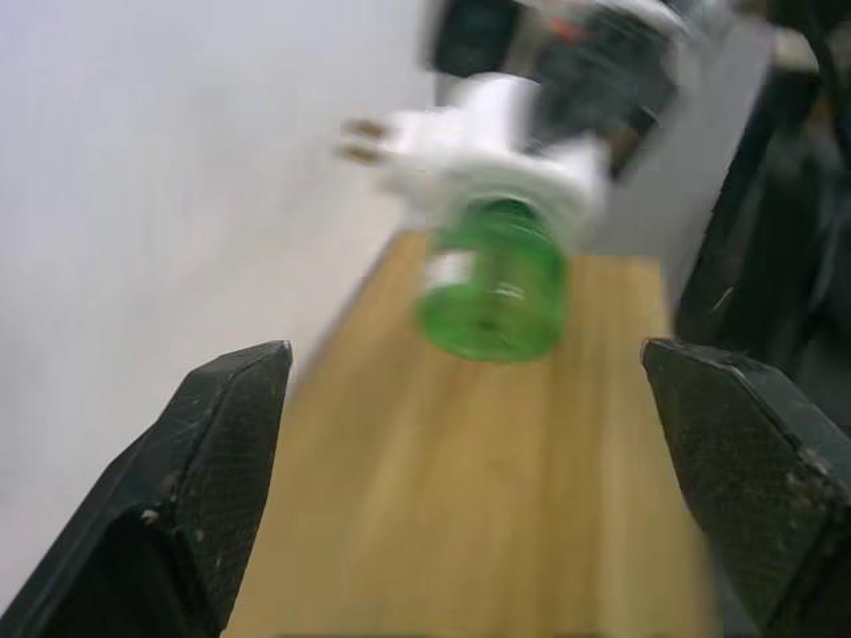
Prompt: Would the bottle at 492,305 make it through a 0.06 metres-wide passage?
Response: Yes

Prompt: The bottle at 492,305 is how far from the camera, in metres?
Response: 0.146 metres

